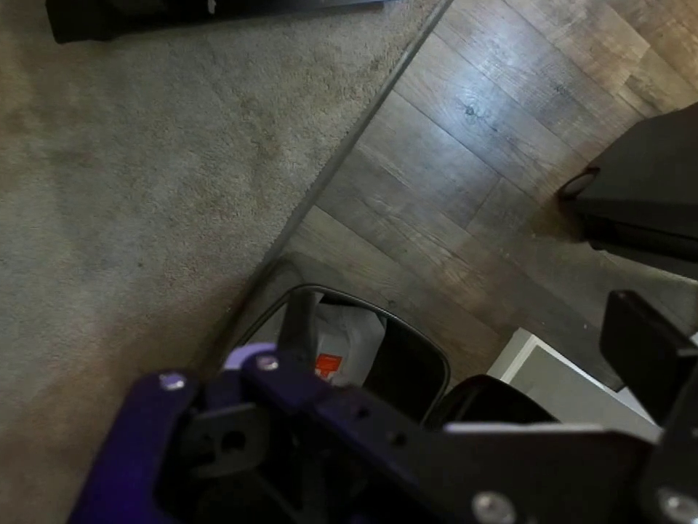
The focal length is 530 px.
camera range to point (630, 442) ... 9.4 cm.
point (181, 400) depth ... 10.2 cm.
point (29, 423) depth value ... 117.2 cm.
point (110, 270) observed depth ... 115.1 cm.
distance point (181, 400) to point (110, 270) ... 115.2 cm.
